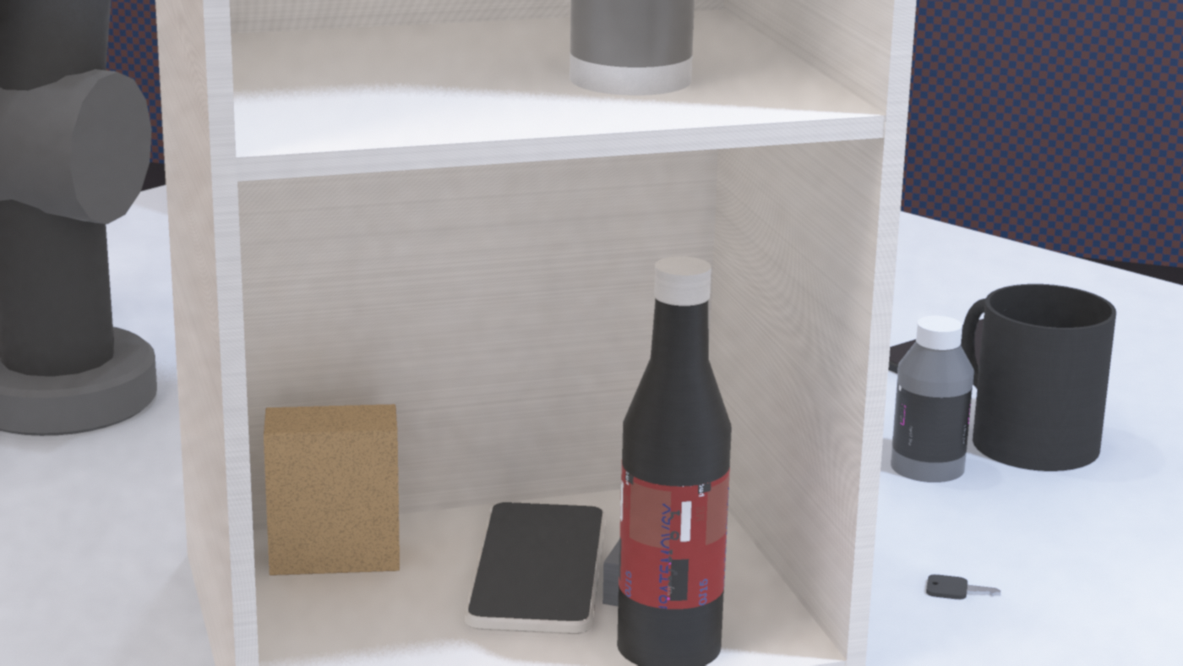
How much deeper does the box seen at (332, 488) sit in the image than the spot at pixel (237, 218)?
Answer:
Approx. 0.26 metres
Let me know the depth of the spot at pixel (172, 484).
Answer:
Approx. 1.43 metres
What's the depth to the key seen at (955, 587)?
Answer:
Approx. 1.31 metres
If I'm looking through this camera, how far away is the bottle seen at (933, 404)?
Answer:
Approx. 1.43 metres
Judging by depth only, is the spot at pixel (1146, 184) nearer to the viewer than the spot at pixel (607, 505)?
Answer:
No
